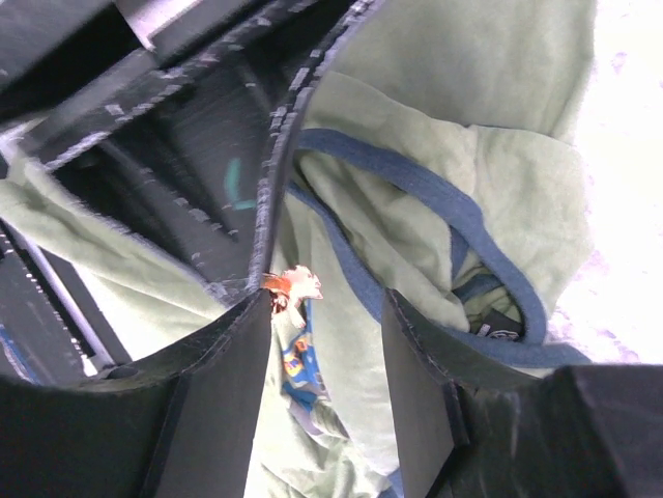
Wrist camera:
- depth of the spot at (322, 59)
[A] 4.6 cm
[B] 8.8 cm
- B
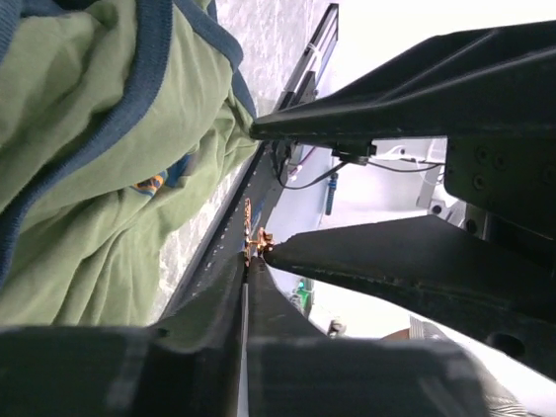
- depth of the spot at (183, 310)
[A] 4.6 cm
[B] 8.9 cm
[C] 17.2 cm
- B
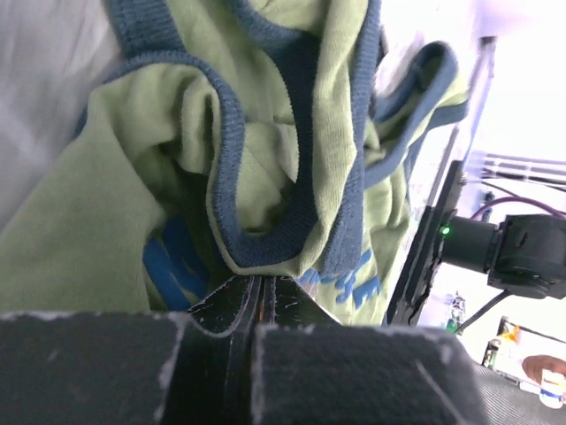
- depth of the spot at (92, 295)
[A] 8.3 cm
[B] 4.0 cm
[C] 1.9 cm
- A
